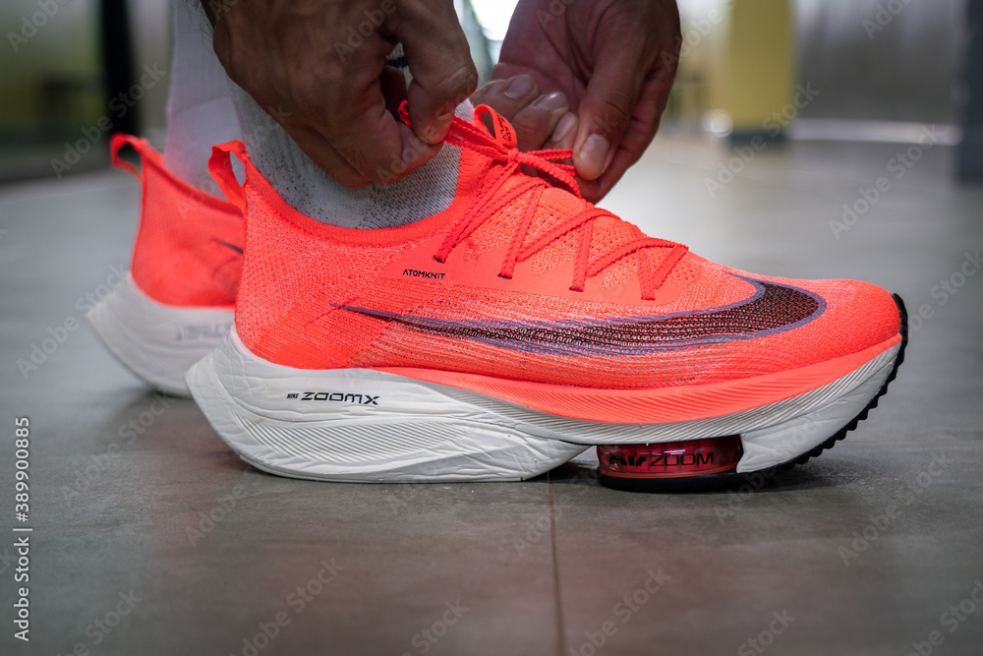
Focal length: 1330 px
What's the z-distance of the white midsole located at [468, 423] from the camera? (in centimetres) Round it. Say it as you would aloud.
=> Fifty-seven centimetres
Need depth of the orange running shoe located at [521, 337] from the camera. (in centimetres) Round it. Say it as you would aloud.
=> Fifty-six centimetres
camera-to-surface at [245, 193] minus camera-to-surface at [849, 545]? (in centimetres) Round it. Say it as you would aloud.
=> Eleven centimetres
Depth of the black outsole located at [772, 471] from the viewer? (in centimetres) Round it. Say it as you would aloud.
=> Fifty-five centimetres
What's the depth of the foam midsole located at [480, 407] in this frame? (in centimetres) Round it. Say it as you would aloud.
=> Fifty-six centimetres
